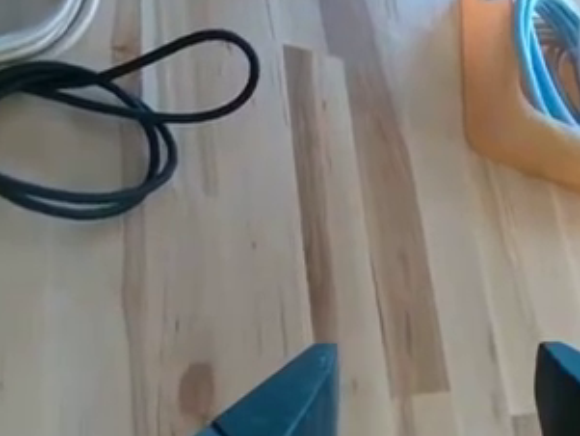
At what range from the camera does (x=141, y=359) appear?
0.302m

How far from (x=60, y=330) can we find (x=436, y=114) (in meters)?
0.291

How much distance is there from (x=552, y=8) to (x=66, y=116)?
0.353m

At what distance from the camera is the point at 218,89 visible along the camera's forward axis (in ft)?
1.253

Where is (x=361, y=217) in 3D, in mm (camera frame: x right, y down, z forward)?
(45, 0, 388)

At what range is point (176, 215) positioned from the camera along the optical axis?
0.339 m

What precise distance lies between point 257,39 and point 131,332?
203mm

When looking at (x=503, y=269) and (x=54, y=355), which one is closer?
(x=54, y=355)

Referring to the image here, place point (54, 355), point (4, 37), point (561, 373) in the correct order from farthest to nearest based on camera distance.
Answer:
point (4, 37) > point (54, 355) > point (561, 373)

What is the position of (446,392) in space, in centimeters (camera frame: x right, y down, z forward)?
(9.4, 10.6, 36.3)

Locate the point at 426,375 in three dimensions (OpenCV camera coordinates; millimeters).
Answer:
(82, 94, 362)

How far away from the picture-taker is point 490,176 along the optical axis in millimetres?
452

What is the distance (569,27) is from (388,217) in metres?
0.231

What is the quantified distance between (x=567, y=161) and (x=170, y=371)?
0.318m

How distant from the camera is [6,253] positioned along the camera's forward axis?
29.8cm

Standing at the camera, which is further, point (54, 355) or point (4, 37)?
point (4, 37)

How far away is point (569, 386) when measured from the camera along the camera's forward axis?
3.27 inches

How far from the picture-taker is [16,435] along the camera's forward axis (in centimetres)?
27.1

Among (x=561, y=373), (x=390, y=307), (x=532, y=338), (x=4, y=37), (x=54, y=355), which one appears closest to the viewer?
(x=561, y=373)

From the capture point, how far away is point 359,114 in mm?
422

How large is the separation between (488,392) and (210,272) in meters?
0.189

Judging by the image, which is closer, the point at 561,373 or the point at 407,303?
the point at 561,373

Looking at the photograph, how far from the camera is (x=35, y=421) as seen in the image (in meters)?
0.275
